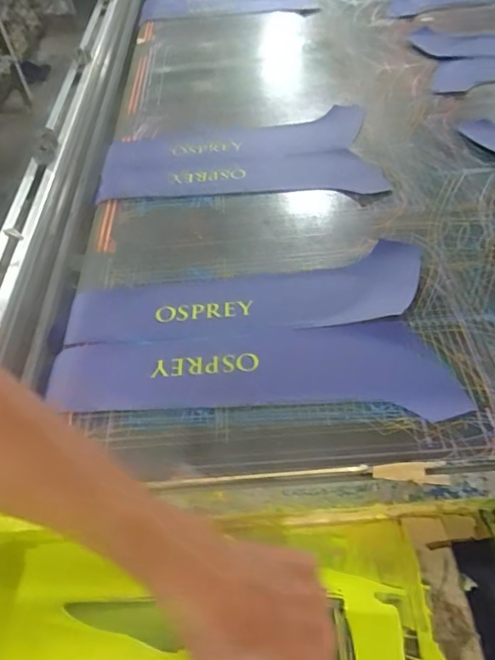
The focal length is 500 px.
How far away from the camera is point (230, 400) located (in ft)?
1.870

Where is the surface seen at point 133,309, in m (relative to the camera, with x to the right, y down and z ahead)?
(-0.150, -0.028, 0.668)

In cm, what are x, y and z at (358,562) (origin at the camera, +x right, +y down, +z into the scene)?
(9.9, 20.7, 44.9)

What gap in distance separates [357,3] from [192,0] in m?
0.419

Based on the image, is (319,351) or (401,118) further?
(401,118)

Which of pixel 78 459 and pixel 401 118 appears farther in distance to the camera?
pixel 401 118

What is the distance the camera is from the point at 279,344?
0.615 metres

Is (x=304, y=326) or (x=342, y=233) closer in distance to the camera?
(x=304, y=326)

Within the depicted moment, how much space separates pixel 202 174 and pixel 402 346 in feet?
1.496

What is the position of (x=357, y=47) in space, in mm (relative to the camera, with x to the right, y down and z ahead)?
(235, -603, 1075)

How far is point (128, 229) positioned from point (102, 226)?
0.158ft

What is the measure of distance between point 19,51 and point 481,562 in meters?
2.650

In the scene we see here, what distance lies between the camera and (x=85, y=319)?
2.172 feet

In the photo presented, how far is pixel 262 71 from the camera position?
108.4 cm

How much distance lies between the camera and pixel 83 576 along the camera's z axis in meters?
0.459

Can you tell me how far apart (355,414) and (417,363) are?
0.097 metres

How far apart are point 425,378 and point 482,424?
0.075 meters

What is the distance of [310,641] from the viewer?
293 mm

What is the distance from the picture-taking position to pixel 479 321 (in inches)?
23.66

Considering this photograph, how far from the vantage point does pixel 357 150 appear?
0.843 meters

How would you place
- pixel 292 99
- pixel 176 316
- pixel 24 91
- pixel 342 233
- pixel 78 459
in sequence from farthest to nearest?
pixel 24 91
pixel 292 99
pixel 342 233
pixel 176 316
pixel 78 459

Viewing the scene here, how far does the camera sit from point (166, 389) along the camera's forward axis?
23.02 inches

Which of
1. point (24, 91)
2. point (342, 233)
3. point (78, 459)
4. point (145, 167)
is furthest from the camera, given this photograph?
point (24, 91)
